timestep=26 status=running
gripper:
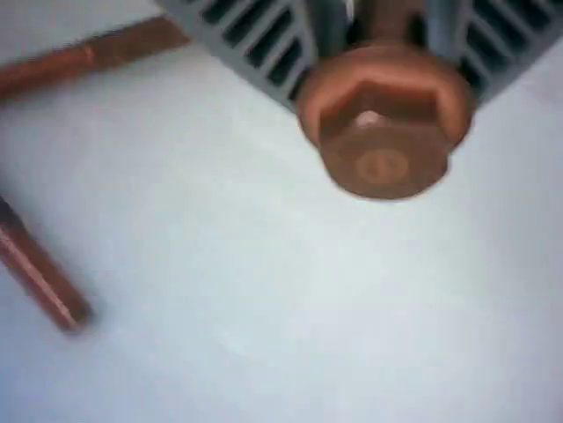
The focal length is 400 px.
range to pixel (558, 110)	0.195 m
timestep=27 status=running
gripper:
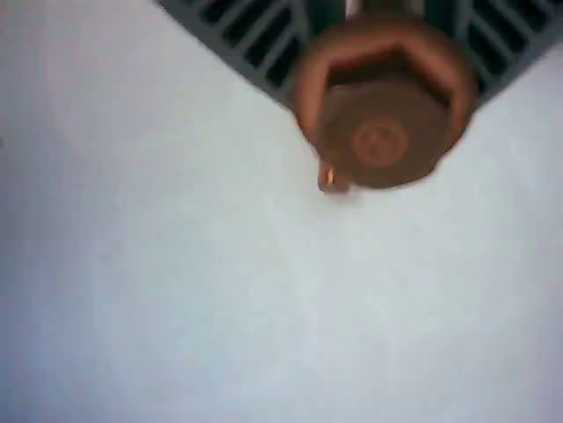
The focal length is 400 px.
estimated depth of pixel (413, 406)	0.282 m
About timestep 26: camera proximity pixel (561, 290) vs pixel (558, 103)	pixel (558, 103)
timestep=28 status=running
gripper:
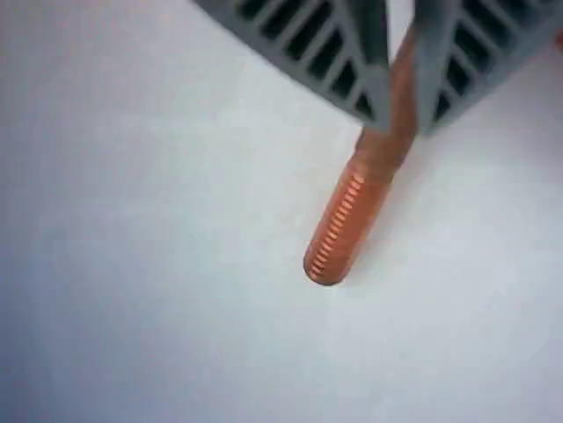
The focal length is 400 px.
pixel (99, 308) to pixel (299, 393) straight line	0.083 m
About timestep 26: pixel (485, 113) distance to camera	0.201 m
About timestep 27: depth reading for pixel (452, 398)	0.278 m
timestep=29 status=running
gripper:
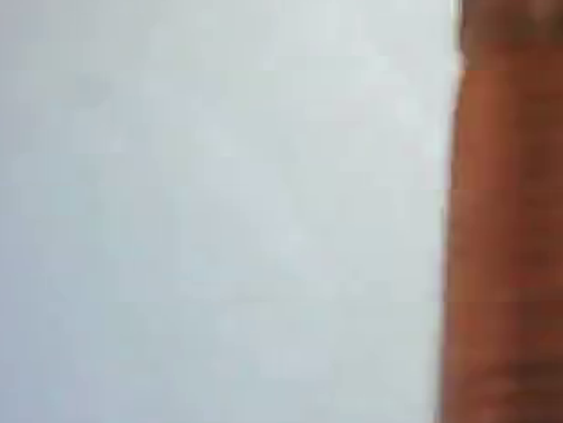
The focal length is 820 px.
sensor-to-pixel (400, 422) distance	0.257 m
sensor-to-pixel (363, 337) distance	0.239 m
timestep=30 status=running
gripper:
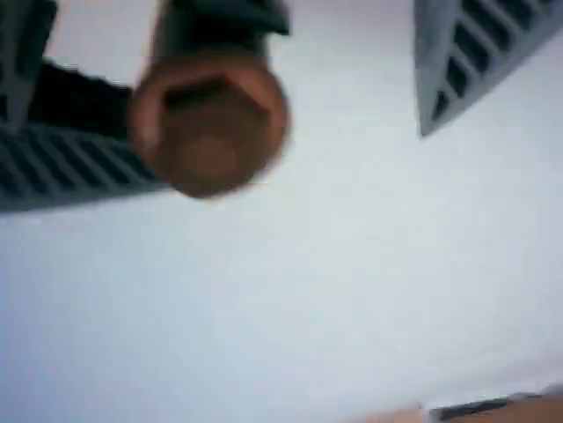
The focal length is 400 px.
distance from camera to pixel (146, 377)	0.201 m
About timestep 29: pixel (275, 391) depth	0.256 m
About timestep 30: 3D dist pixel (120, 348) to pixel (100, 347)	0.010 m
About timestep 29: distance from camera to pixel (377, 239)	0.219 m
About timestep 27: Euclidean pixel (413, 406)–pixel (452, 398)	0.027 m
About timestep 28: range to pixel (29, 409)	0.136 m
